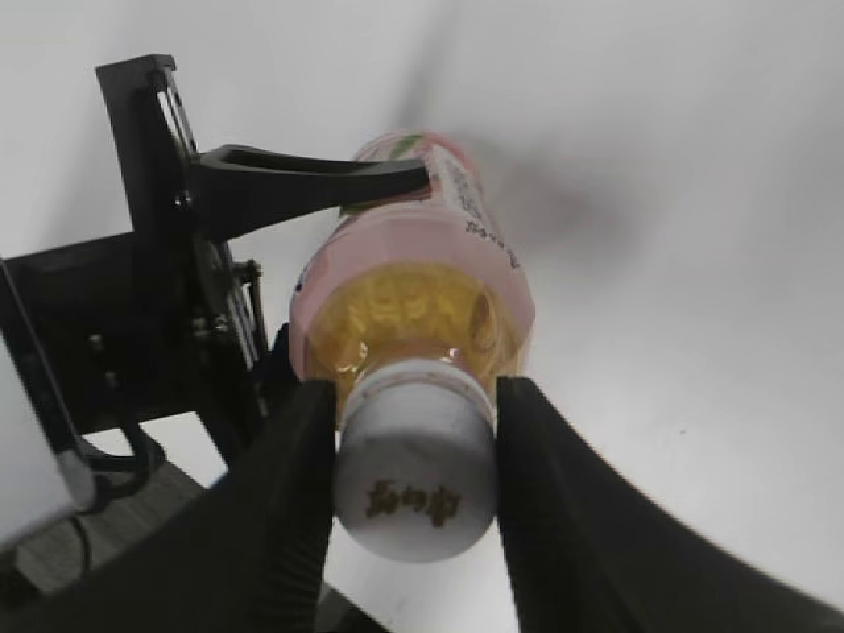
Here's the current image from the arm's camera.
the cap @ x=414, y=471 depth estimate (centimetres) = 10.7
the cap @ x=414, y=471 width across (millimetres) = 27
